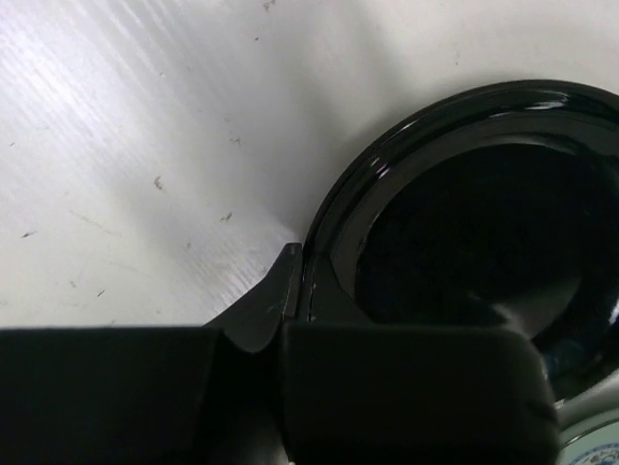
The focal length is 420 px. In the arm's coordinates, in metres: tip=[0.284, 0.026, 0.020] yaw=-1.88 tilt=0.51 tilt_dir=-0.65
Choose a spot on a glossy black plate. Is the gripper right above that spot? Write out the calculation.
Glossy black plate: at (497, 240)
Spot straight below the gripper: (302, 241)
Gap right in the picture ≈ 0.080 m
Gap up in the picture ≈ -0.005 m
Picture right, in the arm's axes = (cos(yaw), sin(yaw)) = (cos(-1.88), sin(-1.88)) = (-0.304, -0.953)
Picture up, in the arm's axes = (-sin(yaw), cos(yaw)) = (0.953, -0.304)
Move = gap right × picture right + gap up × picture up = 0.080 × (-0.304, -0.953) + (-0.005) × (0.953, -0.304) = (-0.029, -0.075) m
New position = tip + move = (0.284, 0.026) + (-0.029, -0.075) = (0.255, -0.049) m
Length of the move = √((-0.029)² + (-0.075)²) = 0.080 m
Lined up (within 0.02 m)? 0.080 ≥ 0.02, so no
